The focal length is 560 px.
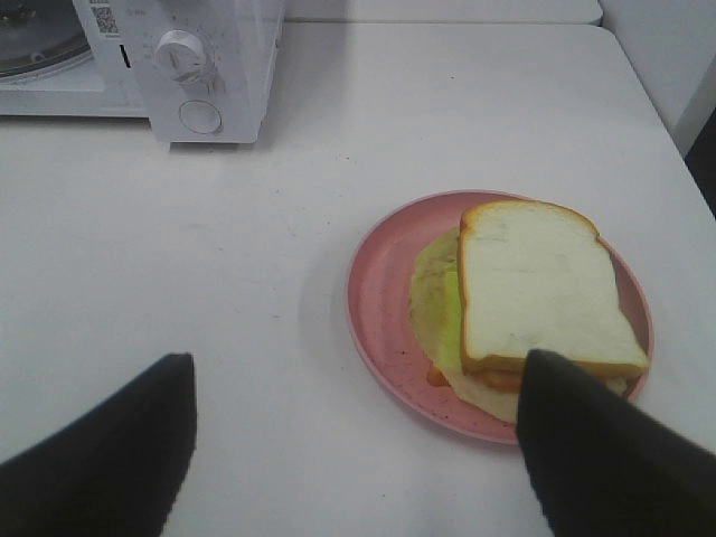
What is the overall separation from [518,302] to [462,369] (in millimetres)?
57

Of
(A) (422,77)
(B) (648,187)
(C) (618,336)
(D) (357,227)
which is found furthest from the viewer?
(A) (422,77)

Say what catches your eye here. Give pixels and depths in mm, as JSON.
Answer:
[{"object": "sandwich", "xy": [537, 291], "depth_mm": 370}, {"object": "pink plate", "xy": [380, 291], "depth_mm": 425}]

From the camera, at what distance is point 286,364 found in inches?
15.40

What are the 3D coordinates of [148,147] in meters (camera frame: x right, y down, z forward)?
(-0.200, -0.096, 0.538)

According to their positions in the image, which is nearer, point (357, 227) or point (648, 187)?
point (357, 227)

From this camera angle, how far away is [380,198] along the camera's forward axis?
497 millimetres

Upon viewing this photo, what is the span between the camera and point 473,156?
53.7 cm

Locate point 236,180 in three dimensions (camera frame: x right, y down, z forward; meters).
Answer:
(-0.110, -0.061, 0.510)

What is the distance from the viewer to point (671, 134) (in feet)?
1.883

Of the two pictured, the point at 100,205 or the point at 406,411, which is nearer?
the point at 406,411

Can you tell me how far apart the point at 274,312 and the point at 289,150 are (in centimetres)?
18.5

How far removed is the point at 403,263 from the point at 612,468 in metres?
0.358

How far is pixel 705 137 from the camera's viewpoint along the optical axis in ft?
1.853

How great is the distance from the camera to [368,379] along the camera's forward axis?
0.384 meters

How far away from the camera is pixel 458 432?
1.182 ft

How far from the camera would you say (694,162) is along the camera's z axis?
22.56 inches

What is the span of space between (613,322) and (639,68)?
15.94 inches
